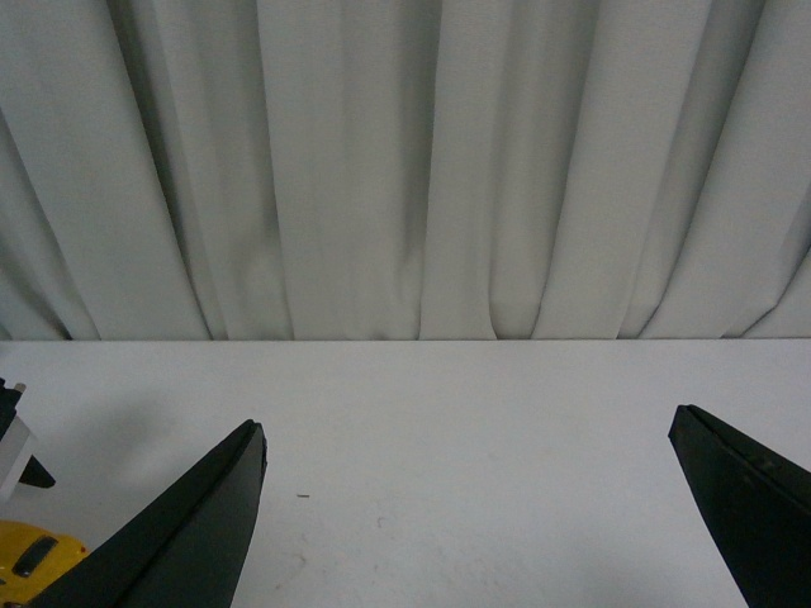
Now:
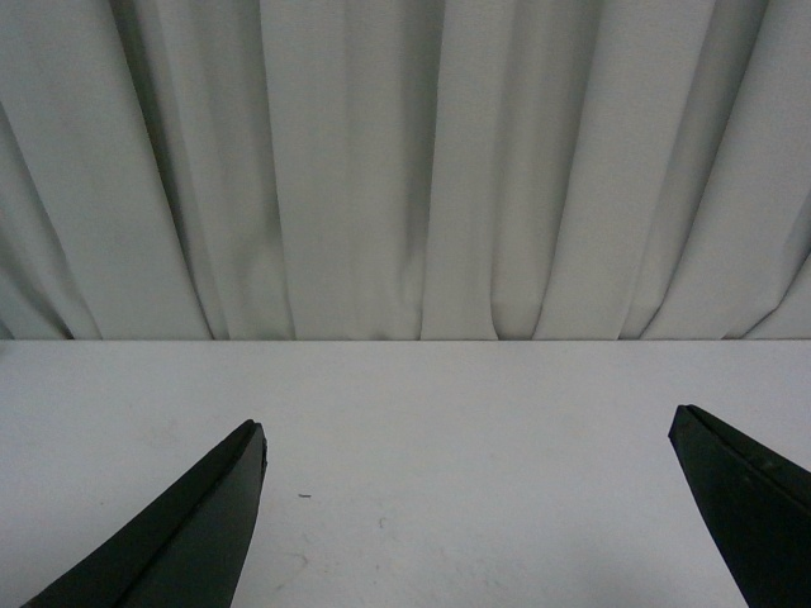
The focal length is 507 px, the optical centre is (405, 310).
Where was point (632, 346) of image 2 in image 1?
[631, 345]
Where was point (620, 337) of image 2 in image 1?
[618, 336]
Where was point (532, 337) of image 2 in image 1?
[531, 336]
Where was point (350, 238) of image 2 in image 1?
[348, 238]
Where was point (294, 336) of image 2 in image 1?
[293, 336]
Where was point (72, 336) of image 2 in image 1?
[71, 337]
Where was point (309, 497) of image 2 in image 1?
[308, 497]
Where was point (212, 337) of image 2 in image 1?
[211, 337]
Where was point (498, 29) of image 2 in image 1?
[495, 29]
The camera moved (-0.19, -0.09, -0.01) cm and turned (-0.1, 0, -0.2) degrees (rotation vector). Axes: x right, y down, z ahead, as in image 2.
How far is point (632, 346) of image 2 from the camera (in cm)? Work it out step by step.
Same point in image 1: (631, 345)
Lens distortion: small
With the camera's turn undone = (631, 345) rotated by (0.1, 0, 0.2) degrees = (631, 345)
Disparity in x = 631 - 632 = -1 px, too small to triangulate
Depth by eye ≈ 58.4 cm
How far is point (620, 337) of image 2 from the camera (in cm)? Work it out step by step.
Same point in image 1: (618, 336)
Lens distortion: small
With the camera's turn undone = (618, 336) rotated by (0.1, 0, 0.2) degrees = (618, 336)
Disparity in x = 618 - 620 = -2 px, too small to triangulate
Depth by eye ≈ 59.1 cm
